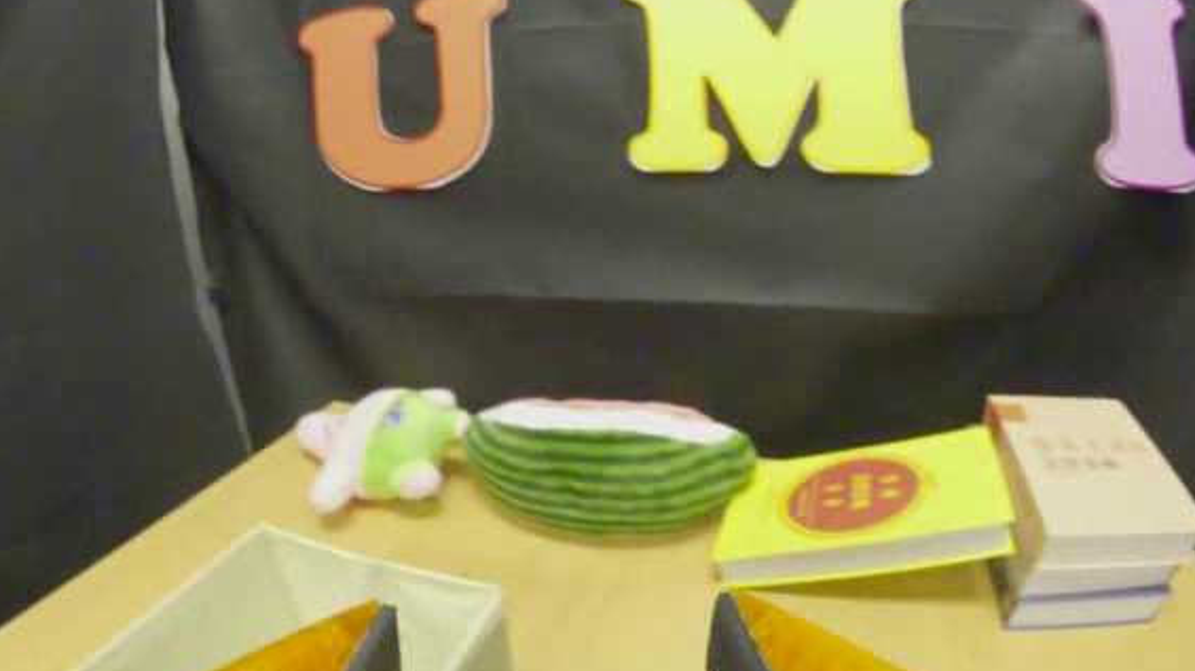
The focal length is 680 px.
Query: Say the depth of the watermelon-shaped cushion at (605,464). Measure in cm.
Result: About 61.0 centimeters.
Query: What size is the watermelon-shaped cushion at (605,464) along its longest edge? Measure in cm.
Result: About 28.1 centimeters.
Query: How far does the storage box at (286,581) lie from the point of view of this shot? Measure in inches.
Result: About 16.9 inches.
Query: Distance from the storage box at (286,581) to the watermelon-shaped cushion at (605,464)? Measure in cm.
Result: About 30.5 centimeters.
